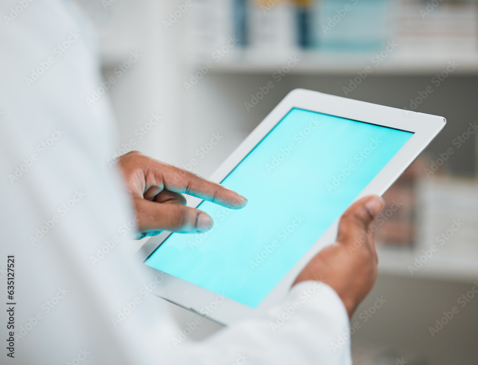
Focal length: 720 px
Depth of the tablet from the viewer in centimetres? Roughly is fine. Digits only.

52

